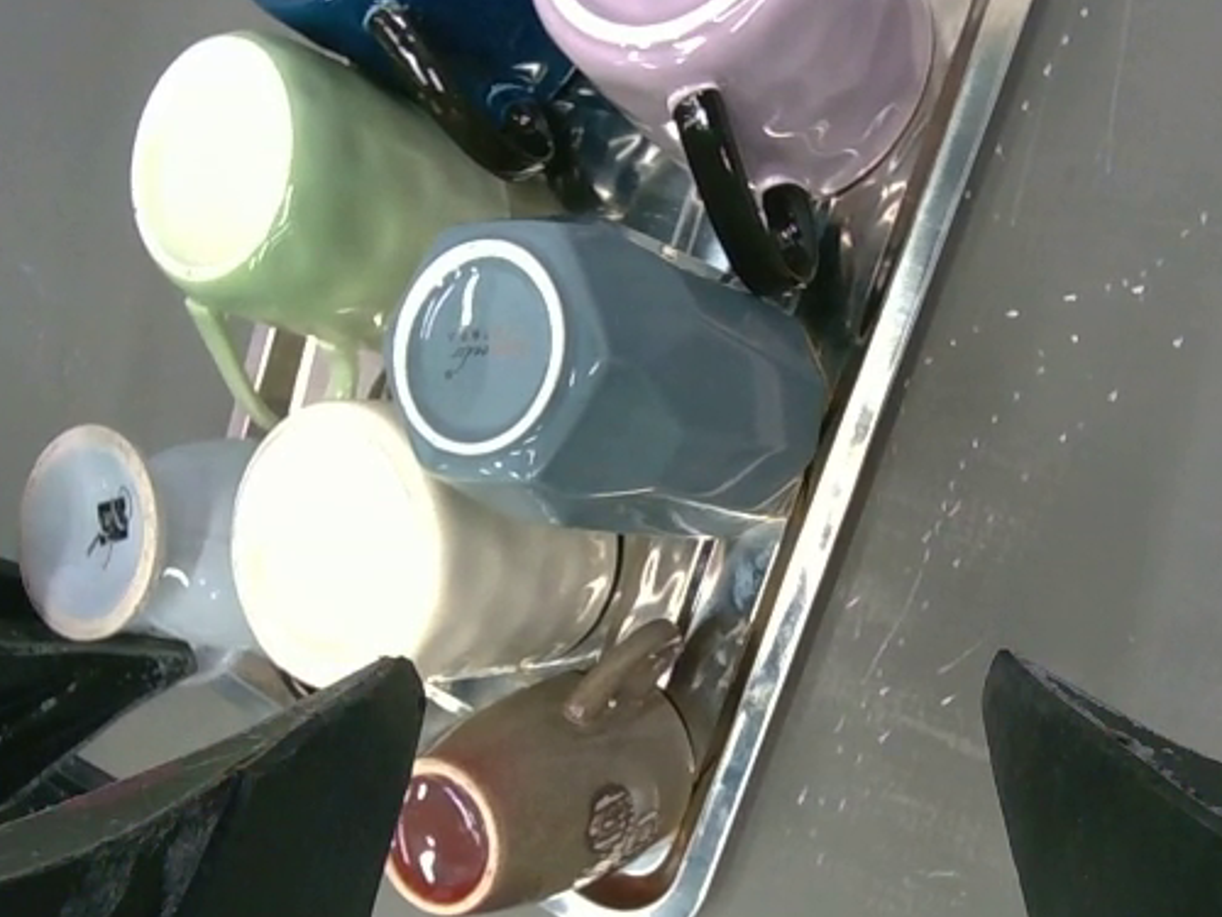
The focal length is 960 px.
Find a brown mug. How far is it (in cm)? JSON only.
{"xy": [565, 778], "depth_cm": 26.2}
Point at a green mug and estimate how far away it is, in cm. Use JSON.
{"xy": [294, 187], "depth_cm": 26.9}
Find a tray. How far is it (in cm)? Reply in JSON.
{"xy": [739, 595], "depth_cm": 30.7}
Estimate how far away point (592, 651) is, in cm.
32.4
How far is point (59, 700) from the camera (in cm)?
31.3
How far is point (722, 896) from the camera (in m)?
0.310
